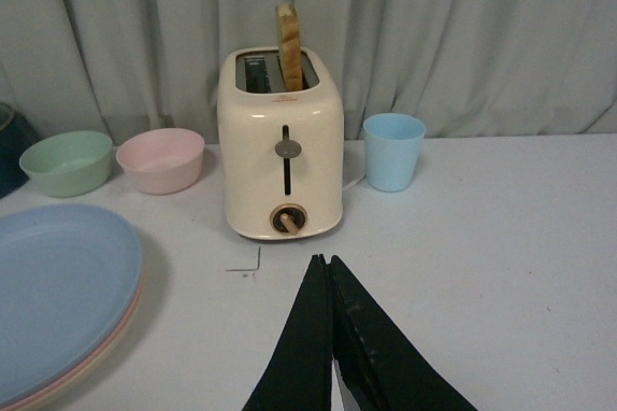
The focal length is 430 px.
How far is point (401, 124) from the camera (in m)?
0.569
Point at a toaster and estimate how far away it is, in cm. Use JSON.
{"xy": [281, 138], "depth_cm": 40.4}
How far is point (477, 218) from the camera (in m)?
0.512
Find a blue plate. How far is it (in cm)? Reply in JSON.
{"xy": [30, 288], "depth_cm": 42.6}
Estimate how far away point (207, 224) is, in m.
0.514
